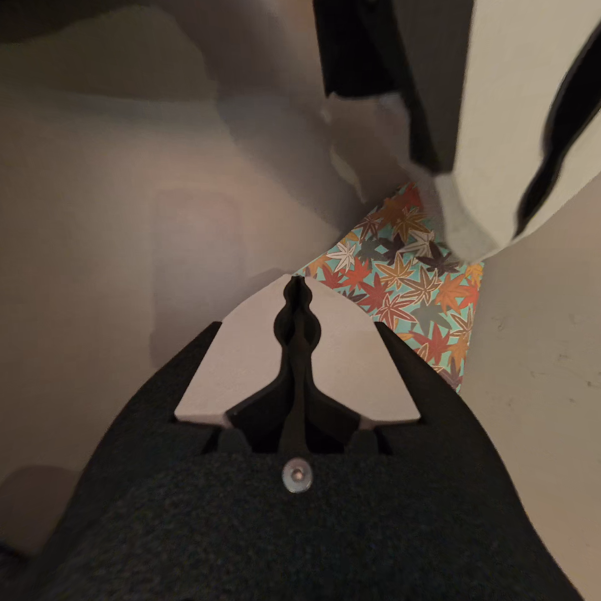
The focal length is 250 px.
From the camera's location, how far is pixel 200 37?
14.8 centimetres

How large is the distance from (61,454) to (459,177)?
0.218 metres

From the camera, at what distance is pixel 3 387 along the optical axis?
5.43 inches

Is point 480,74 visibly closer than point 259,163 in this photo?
Yes

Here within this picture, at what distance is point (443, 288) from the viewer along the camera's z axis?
0.137 metres

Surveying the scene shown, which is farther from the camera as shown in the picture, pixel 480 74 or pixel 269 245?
pixel 269 245

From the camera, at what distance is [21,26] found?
0.145m

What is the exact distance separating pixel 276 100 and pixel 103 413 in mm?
205

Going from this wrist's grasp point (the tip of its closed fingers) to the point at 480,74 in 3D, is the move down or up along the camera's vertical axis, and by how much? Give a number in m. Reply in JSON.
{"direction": "up", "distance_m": 0.031}

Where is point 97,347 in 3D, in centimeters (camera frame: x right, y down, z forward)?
(-11.3, 2.6, 14.1)

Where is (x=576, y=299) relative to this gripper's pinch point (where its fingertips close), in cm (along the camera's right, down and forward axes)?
(16.6, 1.0, 0.8)

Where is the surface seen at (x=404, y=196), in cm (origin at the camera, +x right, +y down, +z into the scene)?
(5.9, -5.8, 14.1)

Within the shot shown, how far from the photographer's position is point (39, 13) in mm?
145

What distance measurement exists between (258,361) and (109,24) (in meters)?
0.216

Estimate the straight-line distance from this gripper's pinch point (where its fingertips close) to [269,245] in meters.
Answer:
0.028

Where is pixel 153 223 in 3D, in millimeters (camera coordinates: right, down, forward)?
(-84, -44, 145)

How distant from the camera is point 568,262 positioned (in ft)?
0.496

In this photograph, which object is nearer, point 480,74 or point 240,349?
point 480,74

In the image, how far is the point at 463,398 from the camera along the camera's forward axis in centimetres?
14.7

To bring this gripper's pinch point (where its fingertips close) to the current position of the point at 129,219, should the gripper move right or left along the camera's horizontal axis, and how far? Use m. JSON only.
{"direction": "left", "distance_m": 0.097}

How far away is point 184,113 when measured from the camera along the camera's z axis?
0.482 ft

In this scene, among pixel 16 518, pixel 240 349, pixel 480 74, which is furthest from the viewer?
pixel 16 518

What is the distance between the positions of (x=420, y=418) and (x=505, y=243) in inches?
2.47

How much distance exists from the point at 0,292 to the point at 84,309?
46mm

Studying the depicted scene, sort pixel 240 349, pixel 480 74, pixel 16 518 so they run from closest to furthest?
pixel 480 74
pixel 240 349
pixel 16 518

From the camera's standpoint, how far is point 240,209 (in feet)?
0.481
